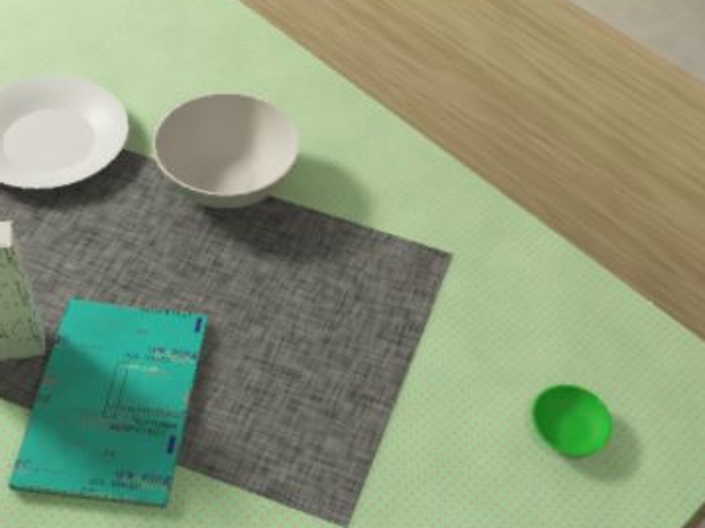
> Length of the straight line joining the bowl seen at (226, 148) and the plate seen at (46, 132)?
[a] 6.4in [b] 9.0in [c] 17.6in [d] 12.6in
b
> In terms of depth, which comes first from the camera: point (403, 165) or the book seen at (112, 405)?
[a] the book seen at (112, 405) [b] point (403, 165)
a
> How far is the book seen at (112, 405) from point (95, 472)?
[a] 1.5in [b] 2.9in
b
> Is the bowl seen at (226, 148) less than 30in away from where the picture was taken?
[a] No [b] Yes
a
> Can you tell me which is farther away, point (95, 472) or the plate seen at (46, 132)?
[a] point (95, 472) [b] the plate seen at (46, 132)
b
